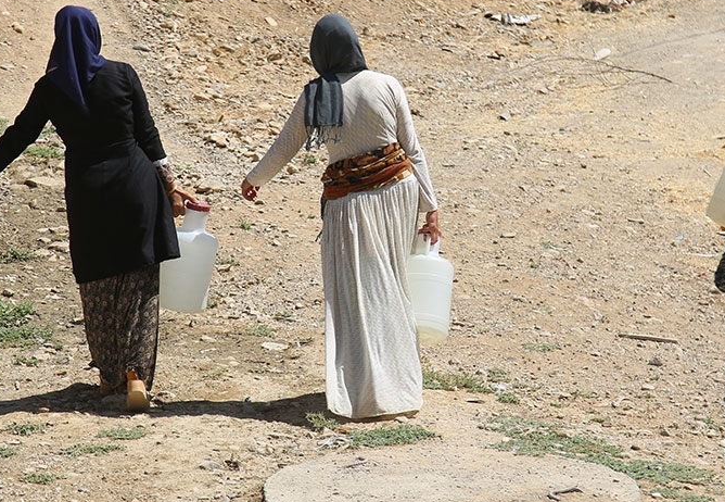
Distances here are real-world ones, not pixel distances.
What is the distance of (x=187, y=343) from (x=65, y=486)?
12.1 feet

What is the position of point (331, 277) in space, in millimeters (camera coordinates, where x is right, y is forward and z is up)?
(-128, 10290, -110)

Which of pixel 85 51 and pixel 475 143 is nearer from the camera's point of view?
pixel 85 51

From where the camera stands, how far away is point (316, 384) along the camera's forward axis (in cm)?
1155

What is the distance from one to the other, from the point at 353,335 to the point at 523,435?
82 centimetres

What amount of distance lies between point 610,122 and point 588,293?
6.53 m

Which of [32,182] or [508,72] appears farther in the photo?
[508,72]

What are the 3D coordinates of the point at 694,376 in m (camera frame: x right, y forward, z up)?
(1.69, 12.62, -0.64)

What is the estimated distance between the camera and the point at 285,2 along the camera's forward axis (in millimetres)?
23733

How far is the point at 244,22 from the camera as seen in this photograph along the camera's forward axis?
2287 centimetres

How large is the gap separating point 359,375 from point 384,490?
61.3 inches

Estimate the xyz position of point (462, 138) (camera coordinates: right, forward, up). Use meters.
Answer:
(0.80, 19.81, 0.90)

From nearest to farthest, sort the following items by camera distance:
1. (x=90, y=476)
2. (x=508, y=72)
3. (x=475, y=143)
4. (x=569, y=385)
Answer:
(x=90, y=476)
(x=569, y=385)
(x=475, y=143)
(x=508, y=72)

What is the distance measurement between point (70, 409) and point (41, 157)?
6209 millimetres

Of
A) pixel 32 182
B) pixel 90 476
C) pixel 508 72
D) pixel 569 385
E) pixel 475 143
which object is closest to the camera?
pixel 90 476

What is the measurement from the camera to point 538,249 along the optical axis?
15.7 metres

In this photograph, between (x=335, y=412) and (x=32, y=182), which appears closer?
(x=335, y=412)

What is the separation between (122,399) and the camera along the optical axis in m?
10.7

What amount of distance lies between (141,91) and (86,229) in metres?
0.63

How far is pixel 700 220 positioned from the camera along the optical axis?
17.0m

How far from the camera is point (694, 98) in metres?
21.8

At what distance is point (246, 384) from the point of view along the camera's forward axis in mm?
11556

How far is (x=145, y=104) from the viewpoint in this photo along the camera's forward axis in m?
10.2
